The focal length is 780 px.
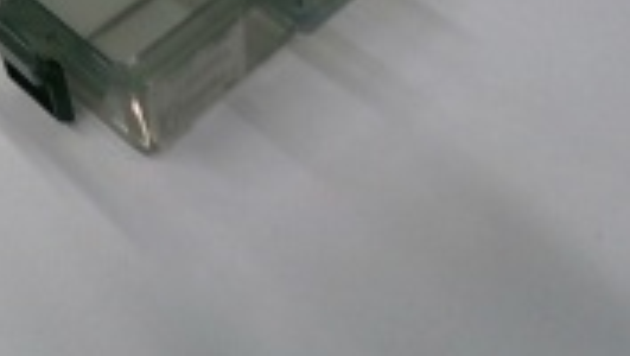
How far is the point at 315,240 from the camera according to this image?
202mm

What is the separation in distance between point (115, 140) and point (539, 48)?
0.13 m

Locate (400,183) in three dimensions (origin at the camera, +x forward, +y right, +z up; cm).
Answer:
(21.2, 2.2, -0.1)

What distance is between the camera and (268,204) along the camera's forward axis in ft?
0.68

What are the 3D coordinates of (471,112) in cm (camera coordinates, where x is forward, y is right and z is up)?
(22.5, 4.4, 1.9)

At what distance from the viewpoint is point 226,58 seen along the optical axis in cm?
20.6

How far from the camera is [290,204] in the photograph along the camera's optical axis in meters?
0.21

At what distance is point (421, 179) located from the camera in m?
0.21

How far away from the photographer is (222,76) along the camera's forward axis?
214mm

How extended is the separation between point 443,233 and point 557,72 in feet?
0.21

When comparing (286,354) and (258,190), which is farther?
(258,190)

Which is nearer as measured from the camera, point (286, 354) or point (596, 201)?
point (286, 354)

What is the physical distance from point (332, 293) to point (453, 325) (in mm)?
29

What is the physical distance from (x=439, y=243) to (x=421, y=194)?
15 mm

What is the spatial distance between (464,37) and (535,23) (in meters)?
0.02

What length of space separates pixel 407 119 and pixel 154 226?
77mm

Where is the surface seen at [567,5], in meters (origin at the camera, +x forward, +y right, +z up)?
(0.248, 0.078, 0.054)

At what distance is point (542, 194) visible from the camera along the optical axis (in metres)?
0.21

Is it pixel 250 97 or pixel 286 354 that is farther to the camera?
pixel 250 97

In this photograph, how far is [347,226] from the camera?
205 mm

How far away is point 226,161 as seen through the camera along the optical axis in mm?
214
